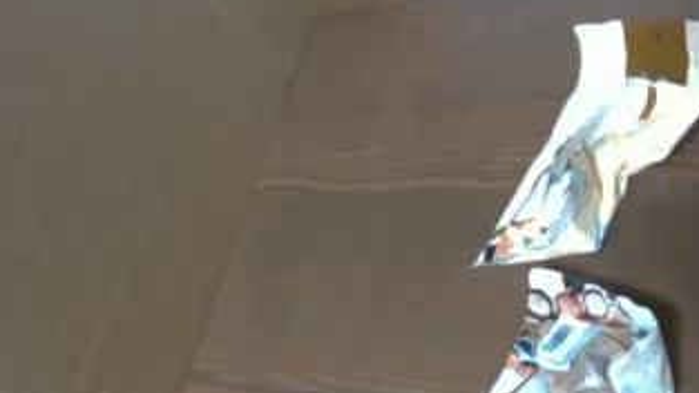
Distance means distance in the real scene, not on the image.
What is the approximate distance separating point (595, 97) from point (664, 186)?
0.09m

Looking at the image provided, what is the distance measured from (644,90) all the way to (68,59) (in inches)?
16.82

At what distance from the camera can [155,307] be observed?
0.64 m

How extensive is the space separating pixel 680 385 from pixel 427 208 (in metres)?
0.25

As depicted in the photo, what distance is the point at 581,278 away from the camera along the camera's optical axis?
0.49 meters

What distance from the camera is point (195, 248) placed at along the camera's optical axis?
26.76 inches

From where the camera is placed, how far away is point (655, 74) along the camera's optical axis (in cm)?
48.1

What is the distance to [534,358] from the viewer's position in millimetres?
466

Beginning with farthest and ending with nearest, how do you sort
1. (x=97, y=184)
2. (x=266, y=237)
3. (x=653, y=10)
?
(x=266, y=237) → (x=97, y=184) → (x=653, y=10)

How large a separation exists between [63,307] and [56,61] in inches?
7.25

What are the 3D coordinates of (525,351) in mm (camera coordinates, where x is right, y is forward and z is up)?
(120, 475, -105)

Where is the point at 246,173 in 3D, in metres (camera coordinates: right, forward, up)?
(-0.096, 0.732, 0.021)

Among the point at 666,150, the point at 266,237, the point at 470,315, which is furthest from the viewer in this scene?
the point at 266,237

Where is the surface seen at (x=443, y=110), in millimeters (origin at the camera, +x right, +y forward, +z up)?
(84, 646, 75)

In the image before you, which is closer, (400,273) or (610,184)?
(610,184)

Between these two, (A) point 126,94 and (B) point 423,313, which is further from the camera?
(A) point 126,94

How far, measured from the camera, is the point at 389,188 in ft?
2.09

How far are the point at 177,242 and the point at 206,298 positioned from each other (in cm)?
5.9

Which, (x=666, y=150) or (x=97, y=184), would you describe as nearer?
(x=666, y=150)

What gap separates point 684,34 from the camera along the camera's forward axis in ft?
1.54

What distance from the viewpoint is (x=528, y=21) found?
2.101ft

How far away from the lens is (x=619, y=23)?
52.8cm

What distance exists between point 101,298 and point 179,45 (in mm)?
231
